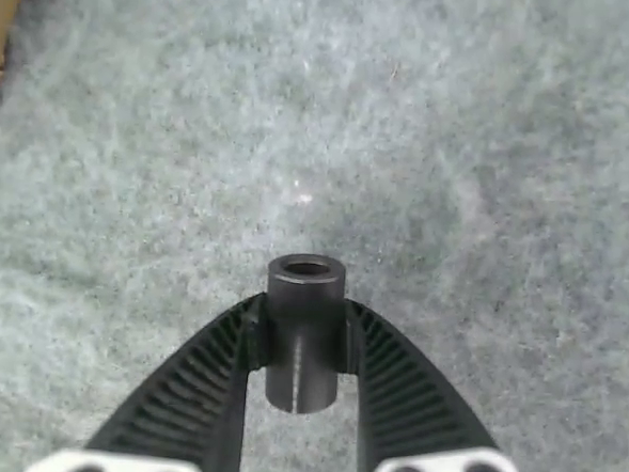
From the camera, how far is the dark sleeve near x=304, y=341 (m)?
0.115 meters

If I drew a straight line from the spot at x=21, y=269 to the dark sleeve near x=304, y=341, how long would it be (m)?
0.096 meters

Give the 3D distance separating the spot at x=131, y=40 and the spot at x=325, y=456. Measure in m.
0.140 meters

Report the depth value at the spot at x=131, y=40. Measure in m.
0.150 meters

From the spot at x=373, y=109, how far is the spot at x=384, y=284 (m)?
0.054 meters

How far does the spot at x=623, y=363 sit from the spot at x=541, y=8 (m)?
0.110 meters

Distance of the spot at x=21, y=269 from the lens (m)?
0.152 meters

Please tell me the depth of the spot at x=373, y=109 as seen from the camera. Measure in m.
0.146 meters

